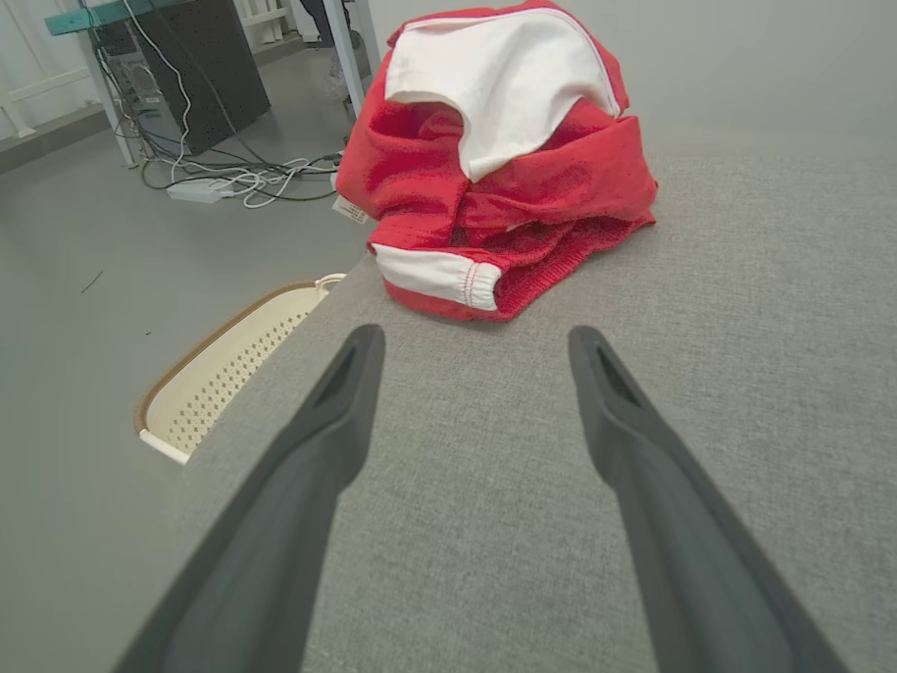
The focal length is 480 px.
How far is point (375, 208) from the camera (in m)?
0.306
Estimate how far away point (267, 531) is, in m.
0.063
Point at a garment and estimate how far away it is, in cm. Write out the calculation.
Pixel: (494, 170)
Edge pixels: (423, 17), (555, 283)
Span in pixels = √((555 − 423)² + (283 − 17)²) = 297 px
Real span ≈ 17.5 cm
Distance = focal length × real span / span in pixels = 480 × 17.5 / 297 = 28.3 cm
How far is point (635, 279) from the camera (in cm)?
26.6
